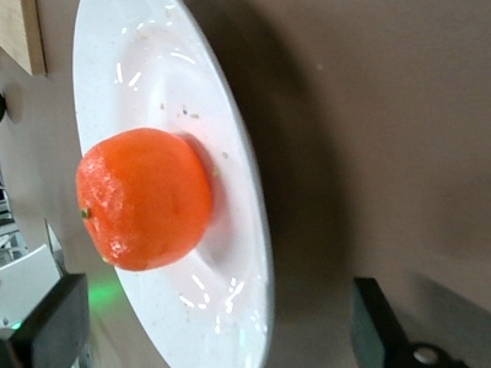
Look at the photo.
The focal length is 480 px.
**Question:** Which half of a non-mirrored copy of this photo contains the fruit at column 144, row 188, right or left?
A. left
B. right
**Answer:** A.

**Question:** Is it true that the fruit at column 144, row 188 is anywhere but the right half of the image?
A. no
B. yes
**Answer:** B.

